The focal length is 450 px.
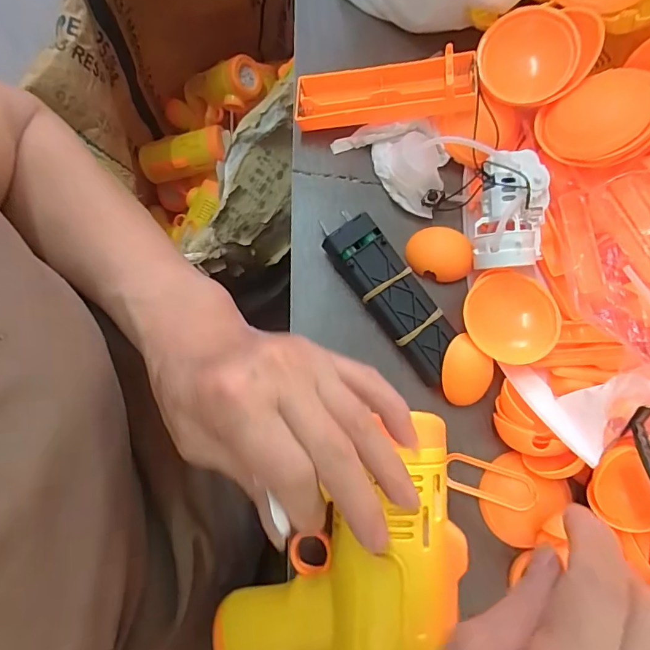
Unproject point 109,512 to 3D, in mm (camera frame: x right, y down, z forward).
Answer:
(-92, 80, 193)

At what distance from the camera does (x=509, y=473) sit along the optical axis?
261 millimetres

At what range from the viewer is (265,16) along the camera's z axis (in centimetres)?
69.1

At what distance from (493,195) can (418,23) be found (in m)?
0.137

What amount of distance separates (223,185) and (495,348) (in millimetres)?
288

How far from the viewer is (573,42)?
0.838ft

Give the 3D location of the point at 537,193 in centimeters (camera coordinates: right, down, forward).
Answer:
(12.6, -7.8, 26.5)

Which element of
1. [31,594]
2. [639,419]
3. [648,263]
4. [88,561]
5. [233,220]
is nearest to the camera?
[31,594]

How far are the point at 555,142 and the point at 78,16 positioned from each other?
1.542 ft

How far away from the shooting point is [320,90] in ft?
0.982

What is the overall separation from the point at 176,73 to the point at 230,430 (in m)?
0.742

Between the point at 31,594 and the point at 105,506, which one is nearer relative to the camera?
the point at 31,594

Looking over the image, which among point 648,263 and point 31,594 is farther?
point 648,263

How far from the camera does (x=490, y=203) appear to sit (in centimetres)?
26.8

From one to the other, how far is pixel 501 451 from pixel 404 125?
212 millimetres

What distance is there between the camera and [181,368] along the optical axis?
7.29 inches

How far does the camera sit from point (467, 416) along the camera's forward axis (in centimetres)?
27.6

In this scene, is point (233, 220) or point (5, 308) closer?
point (5, 308)

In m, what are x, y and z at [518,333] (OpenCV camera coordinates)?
(0.110, 0.005, 0.256)

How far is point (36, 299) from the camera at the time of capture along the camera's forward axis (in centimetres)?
17.4

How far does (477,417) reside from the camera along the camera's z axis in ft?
0.905

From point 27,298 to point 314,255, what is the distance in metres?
0.163

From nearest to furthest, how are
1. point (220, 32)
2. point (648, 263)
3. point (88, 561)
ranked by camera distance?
point (88, 561) → point (648, 263) → point (220, 32)
